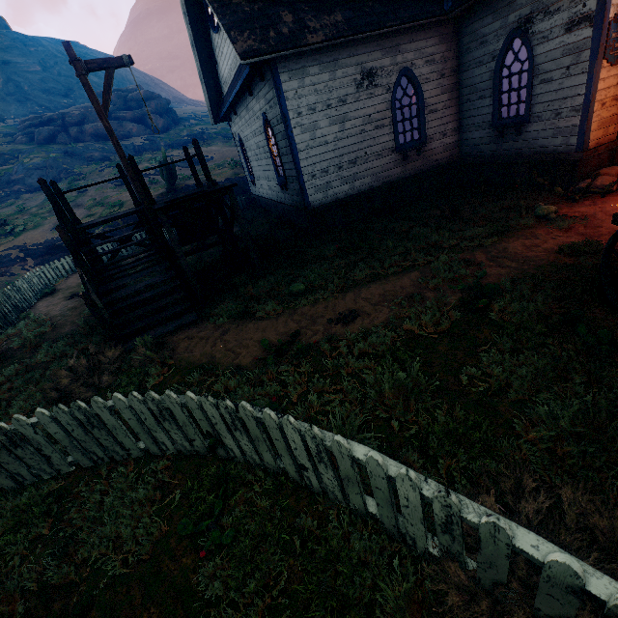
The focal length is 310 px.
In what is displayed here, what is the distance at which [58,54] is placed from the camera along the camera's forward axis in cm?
5366

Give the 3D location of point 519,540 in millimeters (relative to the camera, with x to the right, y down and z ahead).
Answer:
(1089, 1199, 1602)

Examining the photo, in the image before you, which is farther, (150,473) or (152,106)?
(152,106)

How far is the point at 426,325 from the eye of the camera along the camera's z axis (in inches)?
187

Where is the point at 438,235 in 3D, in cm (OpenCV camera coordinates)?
(315, -179, 748)

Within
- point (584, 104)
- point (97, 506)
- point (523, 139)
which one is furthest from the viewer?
point (523, 139)

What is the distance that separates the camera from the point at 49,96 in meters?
47.9

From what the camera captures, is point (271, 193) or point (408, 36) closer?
point (408, 36)

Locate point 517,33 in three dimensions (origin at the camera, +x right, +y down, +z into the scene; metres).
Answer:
(5.34, -7.07, 7.93)

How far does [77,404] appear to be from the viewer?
3.49 metres

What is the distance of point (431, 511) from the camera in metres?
2.54

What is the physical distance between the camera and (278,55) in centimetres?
771

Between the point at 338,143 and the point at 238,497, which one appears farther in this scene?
the point at 338,143

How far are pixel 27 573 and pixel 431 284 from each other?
252 inches

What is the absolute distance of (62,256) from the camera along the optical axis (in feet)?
62.3

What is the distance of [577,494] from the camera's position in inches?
86.7

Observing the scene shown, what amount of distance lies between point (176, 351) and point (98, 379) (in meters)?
1.38

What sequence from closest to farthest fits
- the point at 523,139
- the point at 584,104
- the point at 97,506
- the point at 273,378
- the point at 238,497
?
1. the point at 238,497
2. the point at 97,506
3. the point at 273,378
4. the point at 584,104
5. the point at 523,139

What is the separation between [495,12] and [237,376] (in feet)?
37.4

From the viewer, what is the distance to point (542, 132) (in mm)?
8305

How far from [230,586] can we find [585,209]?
30.9 feet

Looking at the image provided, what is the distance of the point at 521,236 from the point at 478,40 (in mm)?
6631

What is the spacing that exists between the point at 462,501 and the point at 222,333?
5125 mm
